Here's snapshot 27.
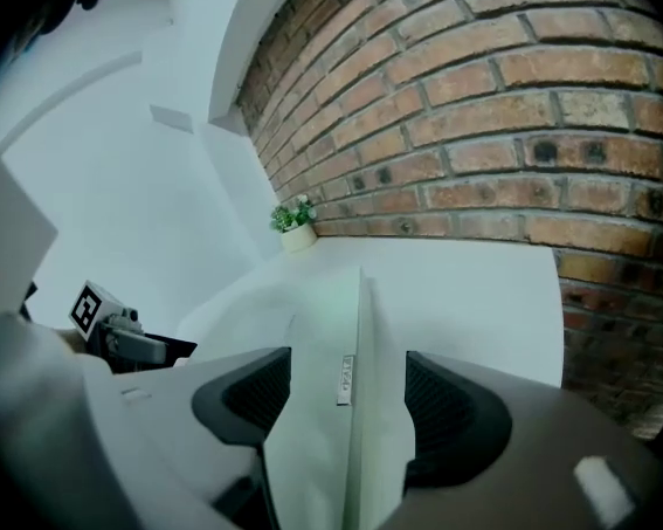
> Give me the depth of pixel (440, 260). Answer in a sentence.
Its depth is about 270 mm.
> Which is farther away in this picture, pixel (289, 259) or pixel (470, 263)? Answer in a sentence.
I'd go with pixel (289, 259).
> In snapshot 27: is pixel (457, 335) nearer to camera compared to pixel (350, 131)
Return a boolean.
True
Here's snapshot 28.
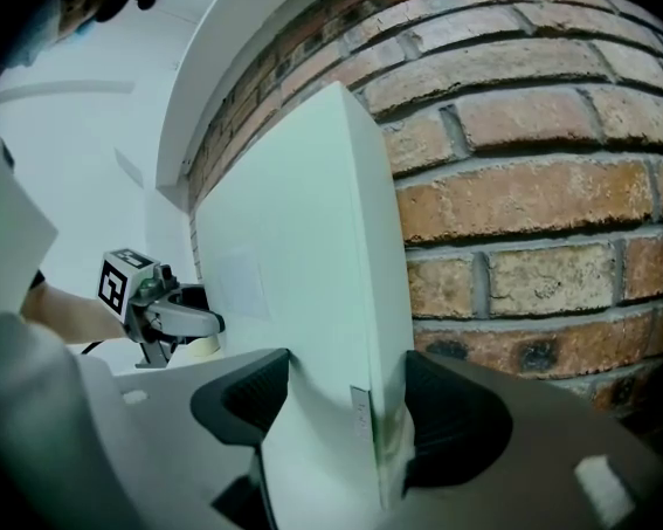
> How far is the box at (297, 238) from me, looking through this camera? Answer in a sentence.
It's about 81 mm away.
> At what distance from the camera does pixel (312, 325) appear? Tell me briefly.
Roughly 82 mm from the viewpoint.
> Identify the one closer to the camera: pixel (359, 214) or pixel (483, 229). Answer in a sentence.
Pixel (359, 214) is closest.
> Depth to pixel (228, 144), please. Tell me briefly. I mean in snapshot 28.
Around 326 mm.
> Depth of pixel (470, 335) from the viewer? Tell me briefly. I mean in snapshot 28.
Approximately 107 mm.
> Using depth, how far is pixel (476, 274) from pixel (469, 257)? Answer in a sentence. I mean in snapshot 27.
They're about 42 mm apart.
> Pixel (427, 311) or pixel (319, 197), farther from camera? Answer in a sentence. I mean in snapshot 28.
Pixel (427, 311) is further away.
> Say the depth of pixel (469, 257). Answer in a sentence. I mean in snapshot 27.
The depth is 238 mm.
